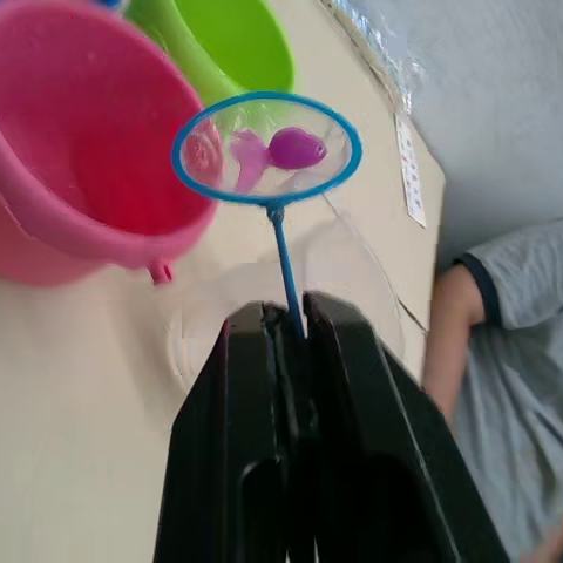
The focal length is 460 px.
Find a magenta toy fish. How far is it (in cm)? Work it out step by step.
Pixel: (294, 148)
Edges: (239, 162), (326, 149)
Span in pixels = √((326 - 239)² + (162 - 149)²) = 88 px
Actual span ≈ 3.5 cm
Distance from the camera = focal length × actual span / span in pixels = 460 × 3.5 / 88 = 18.3 cm
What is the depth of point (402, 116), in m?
0.758
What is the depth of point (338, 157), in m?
0.182
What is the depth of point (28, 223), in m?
0.167
